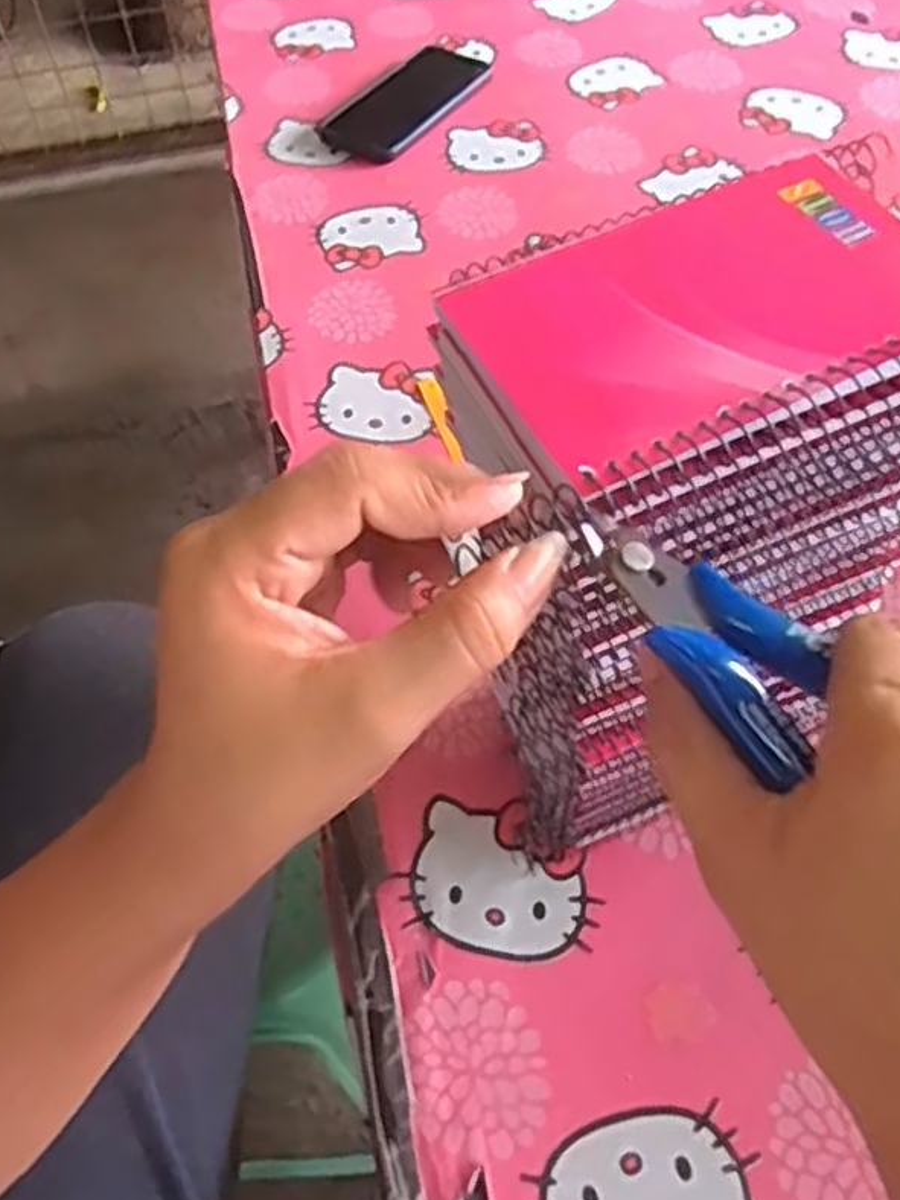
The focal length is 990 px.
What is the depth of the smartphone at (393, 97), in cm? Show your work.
Opposite edges: (338, 154), (468, 55)
Real size across the view ~ 14.1 cm
Apparent size = sqrt((468 - 338)**2 + (154 - 55)**2) = 163 px
Depth = focal length * real size / apparent size = 990 * 14.1 / 163 = 85.6 cm
